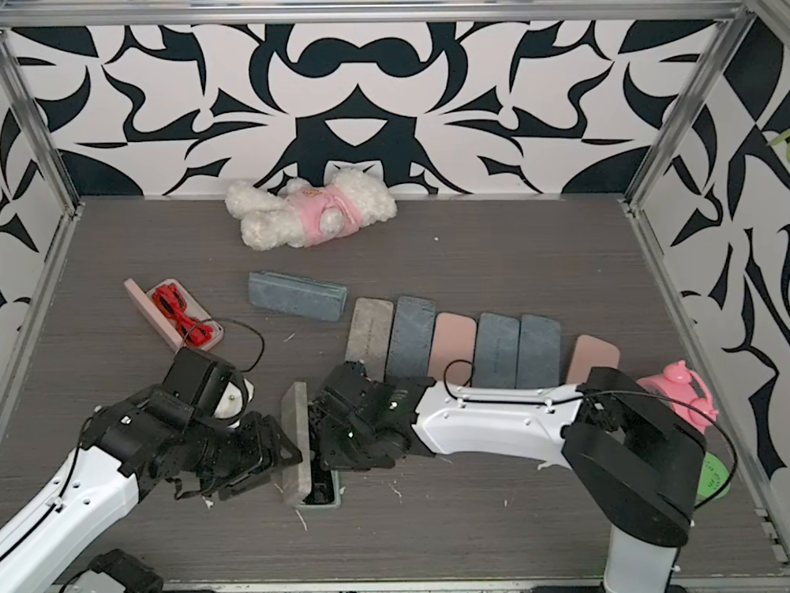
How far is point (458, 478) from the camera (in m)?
0.871
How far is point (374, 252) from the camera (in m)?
1.155
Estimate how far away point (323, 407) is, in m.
0.718
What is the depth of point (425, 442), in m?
0.630
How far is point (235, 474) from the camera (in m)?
0.678
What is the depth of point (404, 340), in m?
0.981
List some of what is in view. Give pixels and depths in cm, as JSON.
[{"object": "pink case thin glasses", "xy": [454, 333], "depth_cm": 99.4}, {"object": "empty grey teal case", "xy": [286, 294], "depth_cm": 99.9}, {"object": "grey case white glasses", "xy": [413, 316], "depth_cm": 101.2}, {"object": "teal case yellow glasses", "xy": [371, 328], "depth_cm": 99.5}, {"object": "white pink plush toy", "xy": [294, 217], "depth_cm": 107.1}]
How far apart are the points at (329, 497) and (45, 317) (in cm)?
61.0
